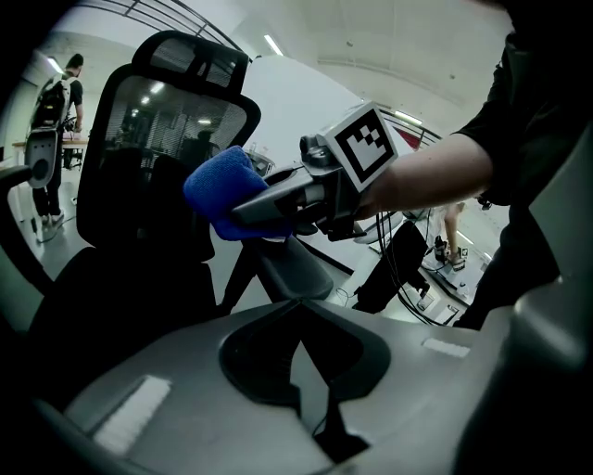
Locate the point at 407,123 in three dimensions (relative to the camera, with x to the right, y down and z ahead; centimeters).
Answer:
(296.0, -295.3, 269.4)

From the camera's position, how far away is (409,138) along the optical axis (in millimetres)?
2745

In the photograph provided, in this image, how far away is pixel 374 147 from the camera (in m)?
0.12

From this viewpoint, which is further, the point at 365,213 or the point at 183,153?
the point at 183,153

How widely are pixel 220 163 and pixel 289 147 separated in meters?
2.38

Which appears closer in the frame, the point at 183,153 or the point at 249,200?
the point at 249,200

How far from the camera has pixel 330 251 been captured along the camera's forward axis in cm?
222.5

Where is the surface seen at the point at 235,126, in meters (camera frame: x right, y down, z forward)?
(-0.192, -0.318, 0.346)

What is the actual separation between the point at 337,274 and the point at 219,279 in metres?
1.62

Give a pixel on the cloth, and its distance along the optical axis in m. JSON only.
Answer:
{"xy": [226, 193], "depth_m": 0.141}

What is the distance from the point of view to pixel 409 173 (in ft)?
0.46

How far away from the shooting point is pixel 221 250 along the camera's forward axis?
141.2 cm

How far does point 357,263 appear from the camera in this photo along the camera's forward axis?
7.083 ft

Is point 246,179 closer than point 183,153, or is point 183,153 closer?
point 246,179

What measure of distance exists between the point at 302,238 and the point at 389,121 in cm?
400.4

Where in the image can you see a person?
[78,96]

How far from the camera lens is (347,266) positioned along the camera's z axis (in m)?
2.20

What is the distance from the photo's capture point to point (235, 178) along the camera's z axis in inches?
5.40

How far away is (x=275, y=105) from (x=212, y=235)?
255.9cm
